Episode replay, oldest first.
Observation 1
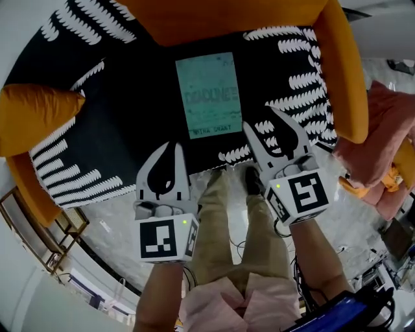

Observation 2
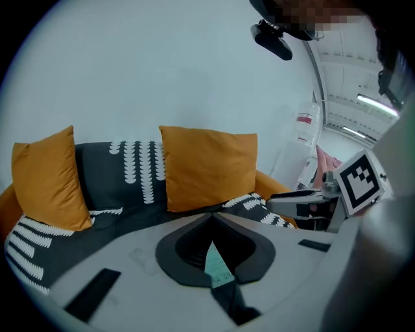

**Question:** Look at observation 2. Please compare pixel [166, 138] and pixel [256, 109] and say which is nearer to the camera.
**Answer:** pixel [166, 138]

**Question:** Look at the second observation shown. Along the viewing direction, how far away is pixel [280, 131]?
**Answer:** 868 mm

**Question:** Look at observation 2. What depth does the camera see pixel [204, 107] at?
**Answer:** 456 mm

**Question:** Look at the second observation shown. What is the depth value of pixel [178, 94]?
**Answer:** 371 mm

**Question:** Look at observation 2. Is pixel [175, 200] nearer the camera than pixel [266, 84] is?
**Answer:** yes

